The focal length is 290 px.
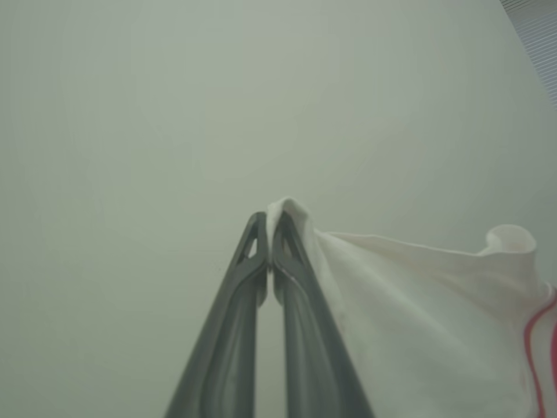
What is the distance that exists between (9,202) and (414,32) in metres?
0.850

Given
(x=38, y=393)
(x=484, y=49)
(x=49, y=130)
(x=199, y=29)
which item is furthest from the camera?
(x=484, y=49)

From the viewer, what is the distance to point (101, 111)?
0.491 m

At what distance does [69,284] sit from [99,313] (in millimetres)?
66

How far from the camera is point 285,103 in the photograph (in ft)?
1.762

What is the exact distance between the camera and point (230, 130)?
0.511 m

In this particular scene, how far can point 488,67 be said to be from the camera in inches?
24.55

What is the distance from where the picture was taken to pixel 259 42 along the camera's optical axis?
552 mm

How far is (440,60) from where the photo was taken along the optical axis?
60.3cm

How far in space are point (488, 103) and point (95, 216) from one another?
813 mm

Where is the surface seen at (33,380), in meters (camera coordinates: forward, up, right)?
(0.405, -0.252, -0.358)

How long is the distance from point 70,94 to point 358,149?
21.14 inches

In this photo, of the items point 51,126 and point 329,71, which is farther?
point 329,71

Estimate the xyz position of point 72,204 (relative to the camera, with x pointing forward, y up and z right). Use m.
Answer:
(0.460, 0.007, -0.337)

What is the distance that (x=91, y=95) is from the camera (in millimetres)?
494

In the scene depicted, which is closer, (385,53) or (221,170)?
(221,170)

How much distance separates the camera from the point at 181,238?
0.475 m

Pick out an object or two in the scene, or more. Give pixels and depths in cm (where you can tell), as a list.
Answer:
- pale wall (140, 115): 49.8 cm
- garment (418, 313)
